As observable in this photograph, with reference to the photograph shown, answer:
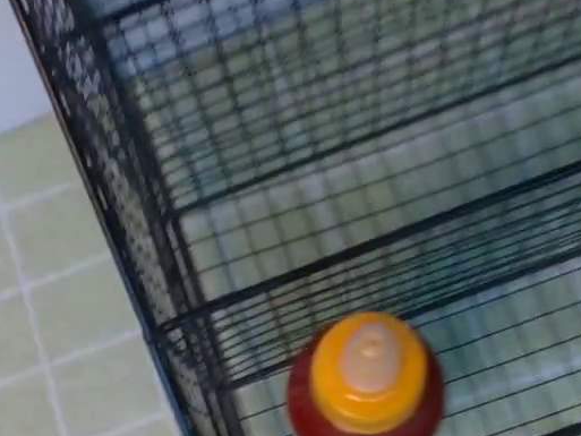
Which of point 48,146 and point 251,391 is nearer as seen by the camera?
point 251,391

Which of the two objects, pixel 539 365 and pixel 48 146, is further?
pixel 48 146

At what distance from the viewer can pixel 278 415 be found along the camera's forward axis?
450 millimetres

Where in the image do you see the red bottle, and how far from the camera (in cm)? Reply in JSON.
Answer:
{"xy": [367, 391], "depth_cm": 27.6}

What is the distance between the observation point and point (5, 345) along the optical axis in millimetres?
472

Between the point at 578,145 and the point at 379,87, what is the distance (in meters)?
0.095

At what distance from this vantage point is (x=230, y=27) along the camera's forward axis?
495 millimetres

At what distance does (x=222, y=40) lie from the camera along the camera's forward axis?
1.633ft

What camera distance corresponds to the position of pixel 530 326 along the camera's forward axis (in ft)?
1.484

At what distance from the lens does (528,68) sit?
48.7cm

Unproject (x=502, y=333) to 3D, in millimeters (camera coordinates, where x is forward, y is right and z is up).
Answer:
(452, 94, -51)

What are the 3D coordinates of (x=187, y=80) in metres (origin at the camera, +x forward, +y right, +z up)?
(0.498, -0.050, 0.066)

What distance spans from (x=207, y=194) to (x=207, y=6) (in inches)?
3.36

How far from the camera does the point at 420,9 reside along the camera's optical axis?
49.7 centimetres

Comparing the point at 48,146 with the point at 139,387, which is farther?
the point at 48,146

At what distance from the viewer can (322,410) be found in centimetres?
29.2

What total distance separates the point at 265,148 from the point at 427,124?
7.7 centimetres

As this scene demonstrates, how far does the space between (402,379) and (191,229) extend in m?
0.220
